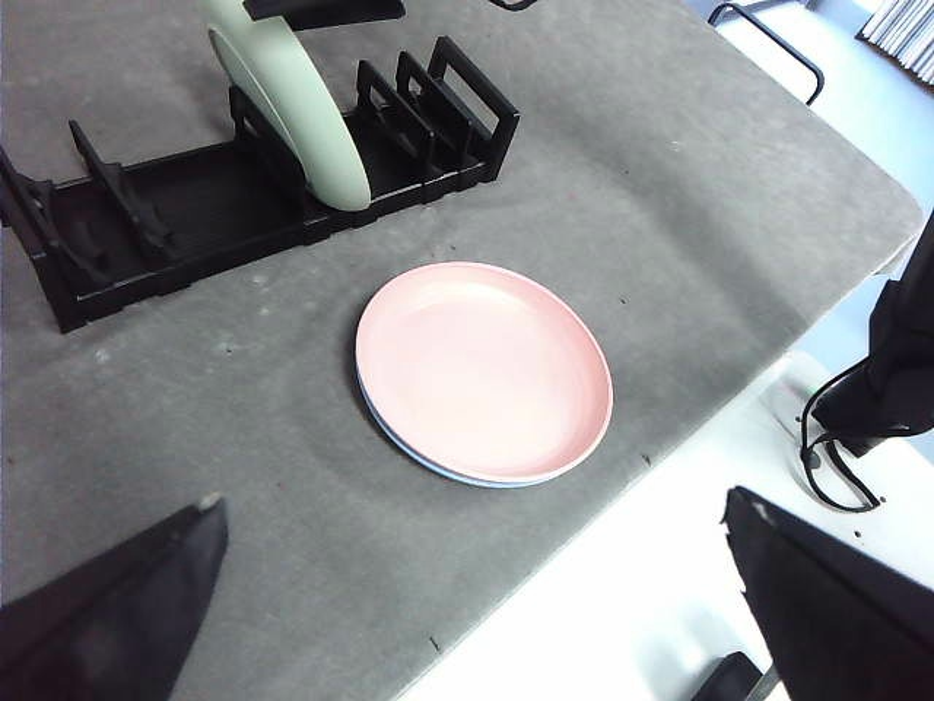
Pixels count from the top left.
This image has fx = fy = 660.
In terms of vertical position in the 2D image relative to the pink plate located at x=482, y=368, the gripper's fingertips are further down.
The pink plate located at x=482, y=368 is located 15.9 inches from the end effector's fingertips.
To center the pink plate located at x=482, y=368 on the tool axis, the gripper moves 0.1 inches right and 5.0 inches down.
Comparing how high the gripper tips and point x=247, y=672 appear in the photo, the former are higher.
